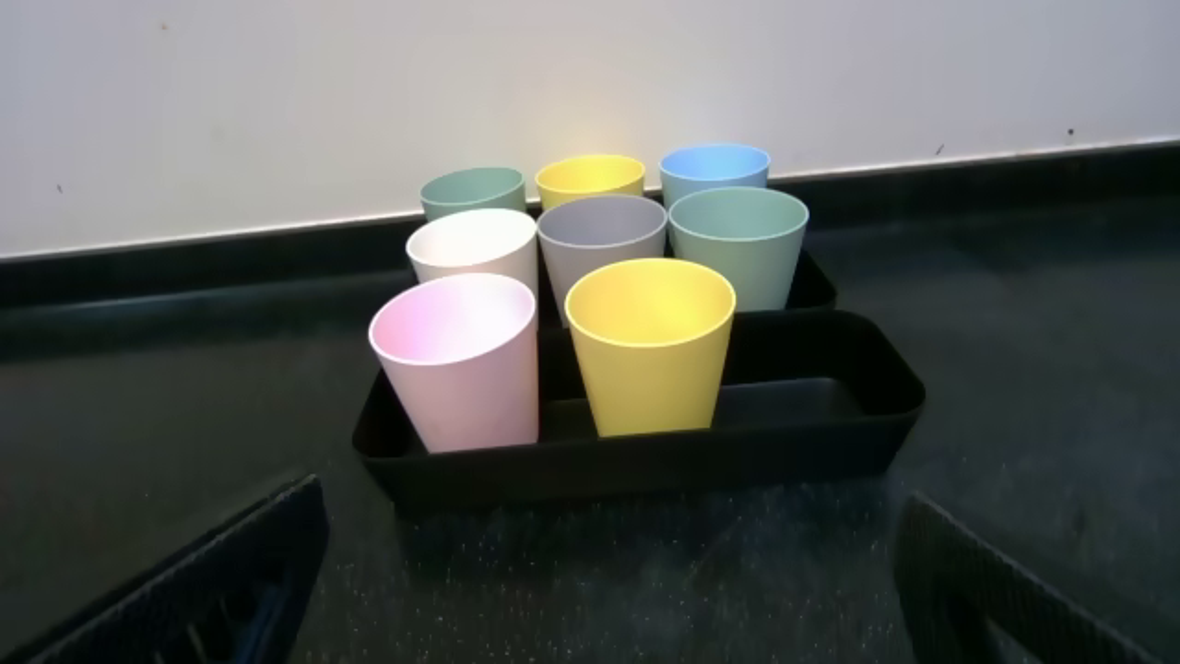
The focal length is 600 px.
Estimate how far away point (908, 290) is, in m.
0.49
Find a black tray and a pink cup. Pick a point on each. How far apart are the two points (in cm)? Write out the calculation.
Black tray: pixel (821, 399), depth ≈ 37.9 cm
Pink cup: pixel (452, 331), depth ≈ 35.7 cm
Gap in the image plane ≈ 23.4 cm
Depth gap = 37.9 - 35.7 = 2.2 cm
Distance = sqrt(gap in the image plane^2 + depth gap^2) = sqrt(23.4^2 + 2.2^2) = 23.5 cm
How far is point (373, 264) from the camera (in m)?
0.61
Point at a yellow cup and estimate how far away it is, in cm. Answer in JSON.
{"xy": [649, 305], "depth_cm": 36.5}
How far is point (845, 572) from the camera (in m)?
0.28
